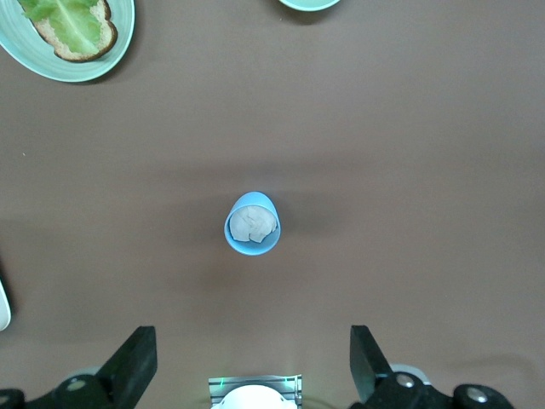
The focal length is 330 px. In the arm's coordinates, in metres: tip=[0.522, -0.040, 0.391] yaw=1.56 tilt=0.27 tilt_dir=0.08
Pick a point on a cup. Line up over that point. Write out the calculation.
Cup: at (250, 247)
Going straight down, the gripper lands at: (262, 161)
Gap right in the picture ≈ -0.020 m
Gap up in the picture ≈ -0.111 m
Picture right, in the arm's axes = (cos(yaw), sin(yaw)) = (cos(1.56), sin(1.56)) = (0.011, 1.000)
Picture up, in the arm's axes = (-sin(yaw), cos(yaw)) = (-1.000, 0.011)
Move = gap right * picture right + gap up * picture up = -0.020 * (0.011, 1.000) + (-0.111) * (-1.000, 0.011) = (0.111, -0.021) m
New position = tip + move = (0.522, -0.040) + (0.111, -0.021) = (0.633, -0.061) m
Distance to move = sqrt(0.111^2 + (-0.021)^2) = 0.113 m
Lined up before the move (within 0.02 m)? 0.113 >= 0.02, so no
